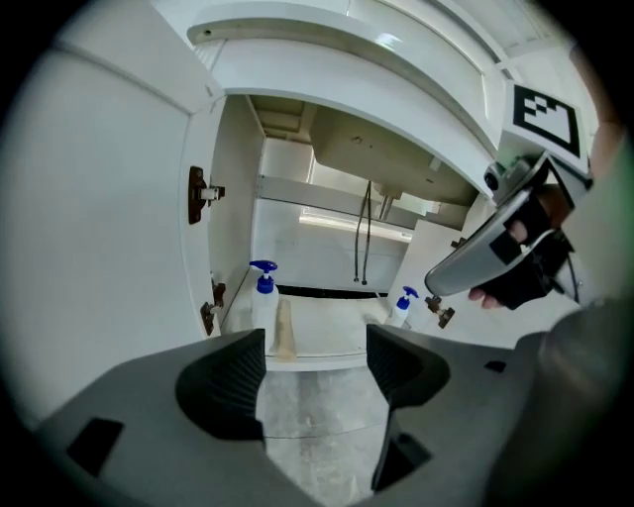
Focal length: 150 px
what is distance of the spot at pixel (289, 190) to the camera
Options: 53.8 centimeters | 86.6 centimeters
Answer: 53.8 centimeters
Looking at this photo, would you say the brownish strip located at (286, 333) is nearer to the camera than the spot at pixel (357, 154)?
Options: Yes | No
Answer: No
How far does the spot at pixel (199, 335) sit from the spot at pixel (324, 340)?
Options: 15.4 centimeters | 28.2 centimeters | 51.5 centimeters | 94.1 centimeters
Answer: 28.2 centimeters
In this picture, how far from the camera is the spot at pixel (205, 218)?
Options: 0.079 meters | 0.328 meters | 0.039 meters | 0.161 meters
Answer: 0.161 meters
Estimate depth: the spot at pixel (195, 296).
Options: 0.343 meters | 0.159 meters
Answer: 0.159 meters
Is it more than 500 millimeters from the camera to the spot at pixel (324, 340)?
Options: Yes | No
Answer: No
